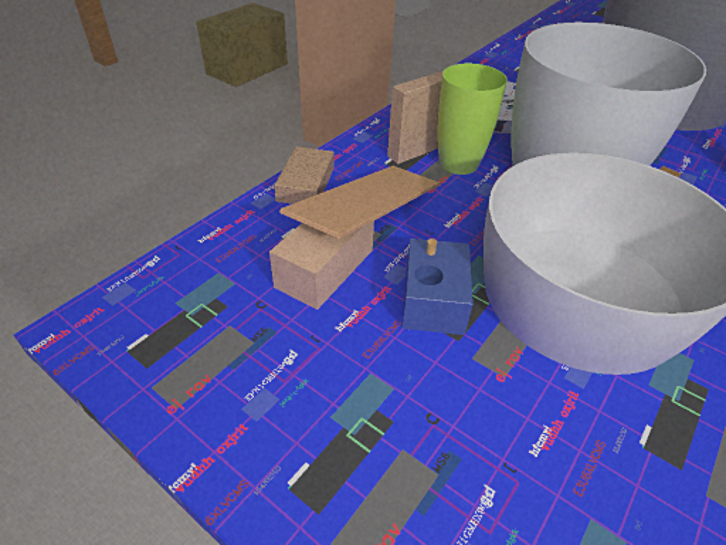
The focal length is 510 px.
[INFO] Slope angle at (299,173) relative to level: 0°
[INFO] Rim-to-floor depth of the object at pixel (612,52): 150 millimetres
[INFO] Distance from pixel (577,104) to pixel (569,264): 154 millimetres
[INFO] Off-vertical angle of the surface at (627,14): 6°
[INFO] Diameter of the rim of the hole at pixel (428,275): 25 millimetres
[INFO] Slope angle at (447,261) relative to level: 0°
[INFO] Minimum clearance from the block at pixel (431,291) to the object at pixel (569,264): 12 millimetres
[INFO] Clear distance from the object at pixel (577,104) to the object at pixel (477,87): 10 millimetres
